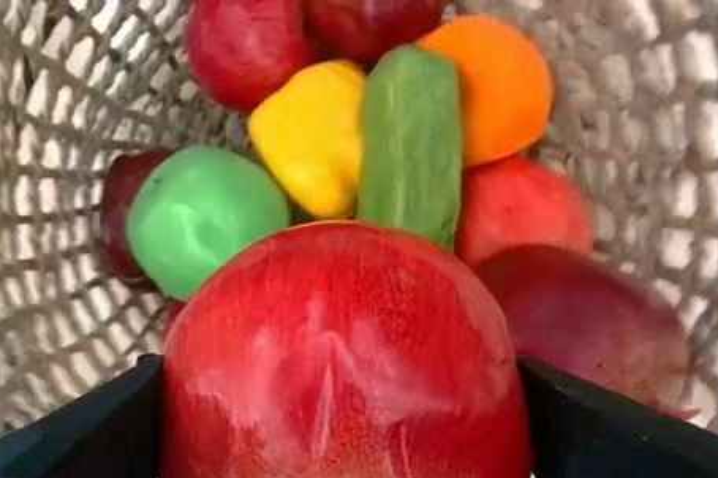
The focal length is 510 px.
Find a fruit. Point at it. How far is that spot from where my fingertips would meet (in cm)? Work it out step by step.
Where the fingertips would meet: pixel (348, 374), depth ~ 10.9 cm
Fruit: pixel (525, 206), depth ~ 22.3 cm
Ahead = object depth - fingertip depth = 22.3 - 10.9 = 11.4 cm
Right of the fingertips ~ 8.9 cm
Down from the fingertips ~ -5.4 cm
Straight-line distance = sqrt(ahead**2 + right**2 + down**2) = sqrt(11.4**2 + 8.9**2 + (-5.4)**2) = 15.4 cm
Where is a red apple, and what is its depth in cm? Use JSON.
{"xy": [345, 461], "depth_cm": 8.0}
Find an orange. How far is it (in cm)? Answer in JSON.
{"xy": [508, 92], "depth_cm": 22.7}
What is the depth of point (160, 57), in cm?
32.0
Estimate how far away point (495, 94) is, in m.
0.227
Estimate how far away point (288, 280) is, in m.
0.088
